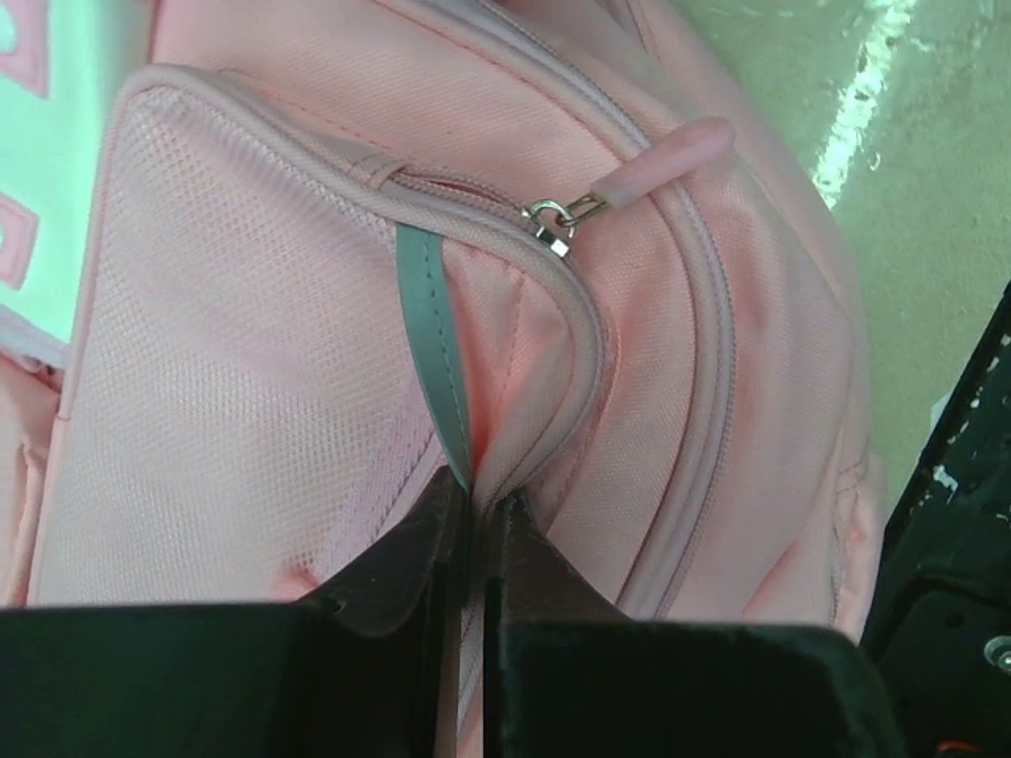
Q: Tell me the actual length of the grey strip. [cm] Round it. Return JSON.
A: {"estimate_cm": 5}
